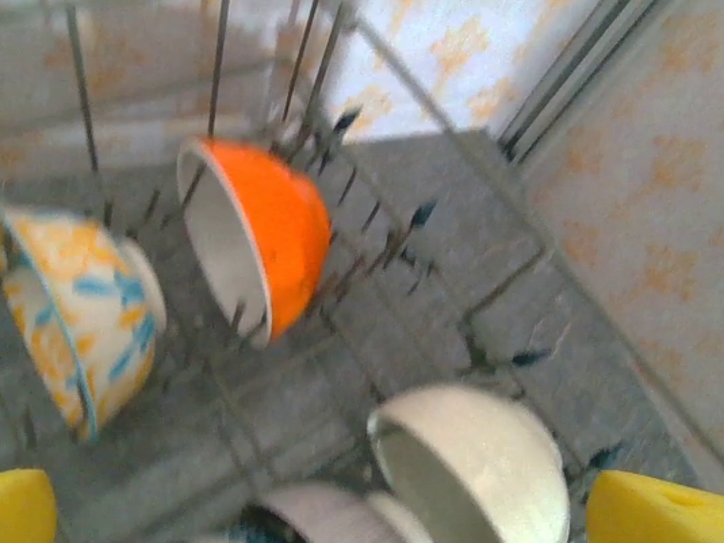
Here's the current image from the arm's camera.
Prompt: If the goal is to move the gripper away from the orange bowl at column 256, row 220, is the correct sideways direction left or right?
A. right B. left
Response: A

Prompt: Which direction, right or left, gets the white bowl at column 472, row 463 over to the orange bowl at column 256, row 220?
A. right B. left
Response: B

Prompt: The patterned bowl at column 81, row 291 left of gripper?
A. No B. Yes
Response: B

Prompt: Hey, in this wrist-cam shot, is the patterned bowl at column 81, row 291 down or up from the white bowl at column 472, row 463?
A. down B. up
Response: B

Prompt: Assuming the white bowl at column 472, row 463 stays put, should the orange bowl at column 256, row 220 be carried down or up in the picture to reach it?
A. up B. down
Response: B

